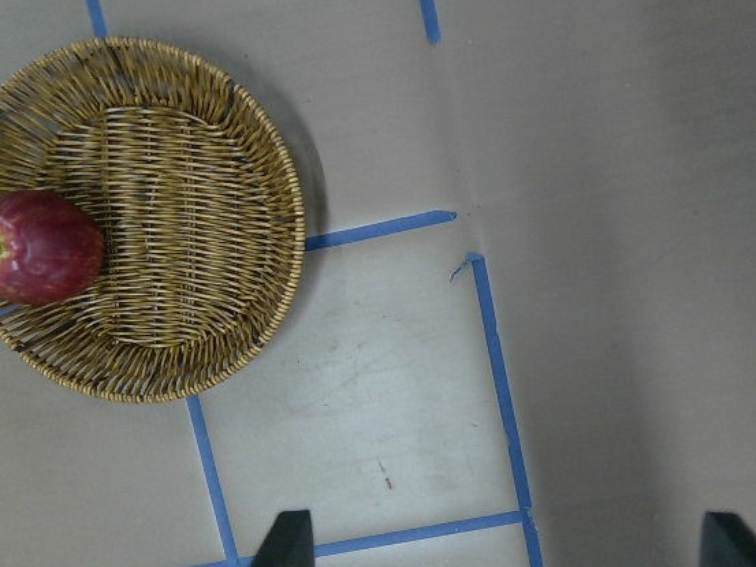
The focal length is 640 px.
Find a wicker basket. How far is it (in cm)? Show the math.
Location: (129, 126)
Edges: (152, 41), (152, 400)
Span in pixels = 400 - 41 = 359 px
Real span ≈ 24.1 cm
Distance from the camera = focal length * real span / span in pixels = 640 * 24.1 / 359 = 43.0 cm
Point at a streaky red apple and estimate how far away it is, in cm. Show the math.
Location: (49, 239)
Edges: (51, 193), (51, 301)
Span in pixels = 301 - 193 = 108 px
Real span ≈ 7.2 cm
Distance from the camera = focal length * real span / span in pixels = 640 * 7.2 / 108 = 42.7 cm
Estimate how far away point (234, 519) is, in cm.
49.5
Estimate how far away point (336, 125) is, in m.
0.45
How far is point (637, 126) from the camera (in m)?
0.45
